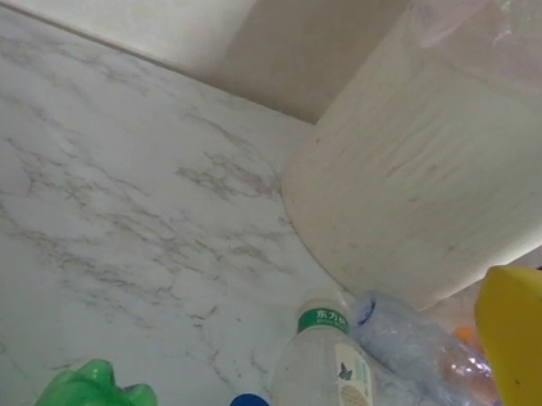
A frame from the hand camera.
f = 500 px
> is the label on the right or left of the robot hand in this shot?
Right
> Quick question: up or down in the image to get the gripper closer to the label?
Down
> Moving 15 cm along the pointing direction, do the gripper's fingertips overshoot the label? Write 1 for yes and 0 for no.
0
